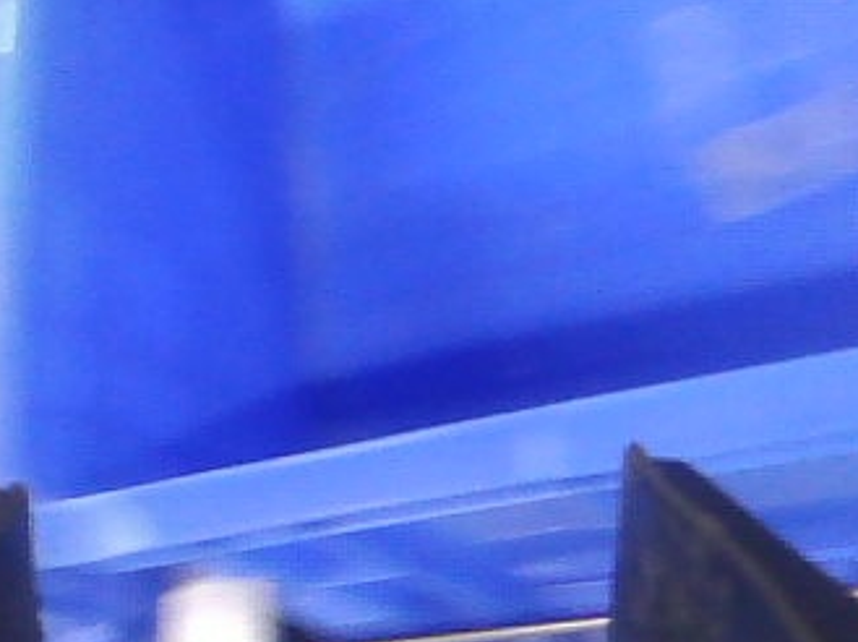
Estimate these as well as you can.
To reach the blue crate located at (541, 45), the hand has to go right.
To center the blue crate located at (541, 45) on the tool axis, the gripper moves 9cm right and 4cm down.
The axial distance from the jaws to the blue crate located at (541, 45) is 38cm.
